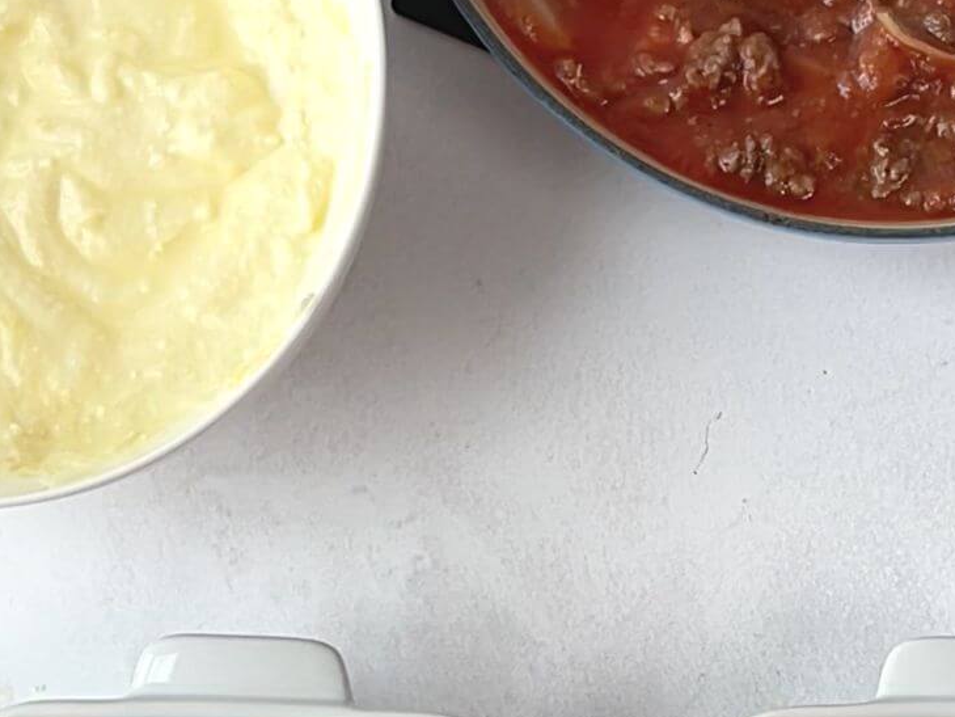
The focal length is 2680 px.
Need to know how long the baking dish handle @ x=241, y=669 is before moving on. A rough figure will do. 5 cm
